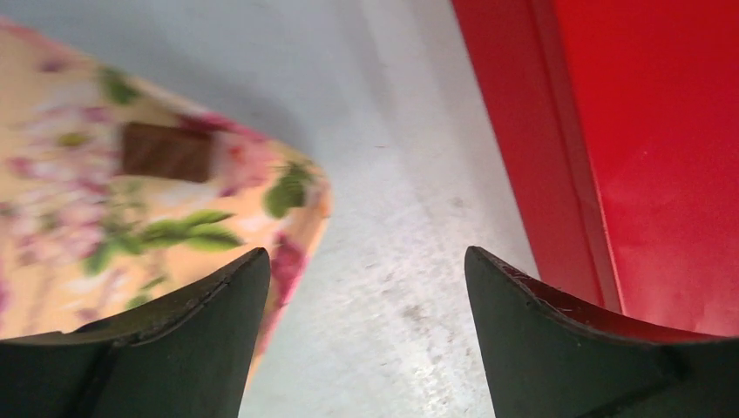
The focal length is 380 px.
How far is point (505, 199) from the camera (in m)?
0.202
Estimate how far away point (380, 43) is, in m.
0.163
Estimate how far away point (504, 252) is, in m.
0.214
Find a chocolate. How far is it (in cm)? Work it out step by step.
Pixel: (167, 152)
Edge pixels: (163, 176), (169, 127)
Span in pixels = √((169 - 163)² + (176 - 127)²) = 49 px
Physical span ≈ 2.1 cm
Distance = focal length × physical span / span in pixels = 380 × 2.1 / 49 = 16.3 cm
